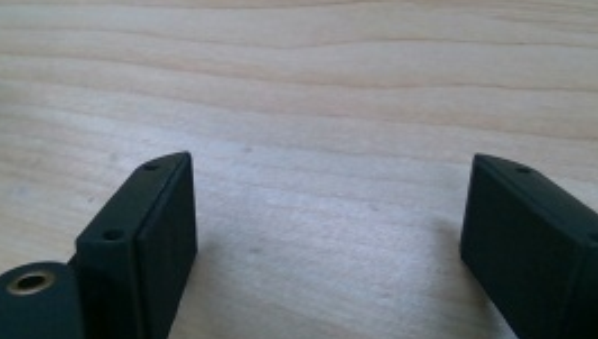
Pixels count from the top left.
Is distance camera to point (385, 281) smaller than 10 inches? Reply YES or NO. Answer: YES.
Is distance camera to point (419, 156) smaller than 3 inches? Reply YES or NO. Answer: NO.
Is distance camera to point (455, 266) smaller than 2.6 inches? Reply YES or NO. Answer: NO.
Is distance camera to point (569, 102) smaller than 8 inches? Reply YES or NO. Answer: YES.
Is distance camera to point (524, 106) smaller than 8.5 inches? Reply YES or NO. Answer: YES.
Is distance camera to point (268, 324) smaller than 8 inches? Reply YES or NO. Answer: YES.
